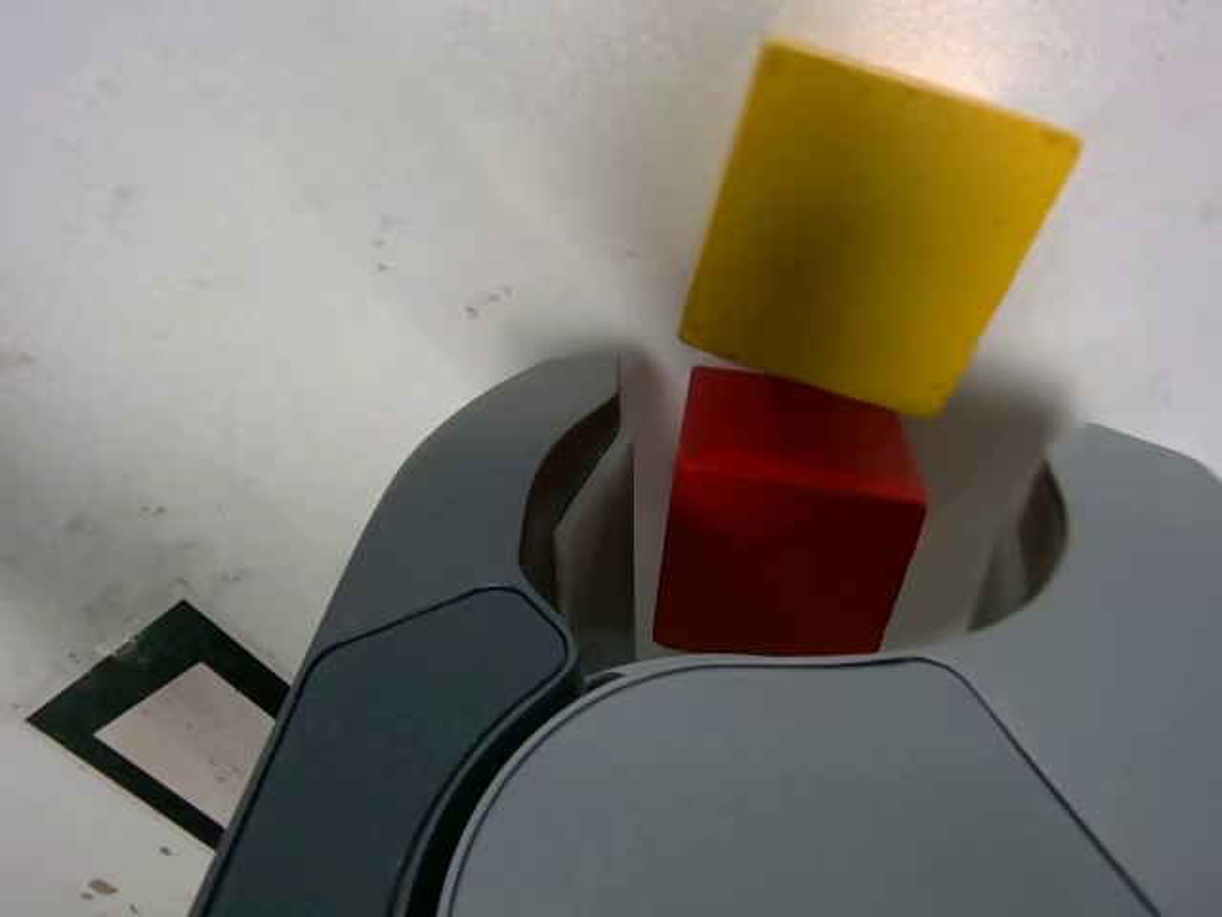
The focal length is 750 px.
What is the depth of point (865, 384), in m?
0.109
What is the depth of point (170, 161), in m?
0.143
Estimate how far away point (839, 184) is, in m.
0.096
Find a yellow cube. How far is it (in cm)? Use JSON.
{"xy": [884, 199], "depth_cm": 9.5}
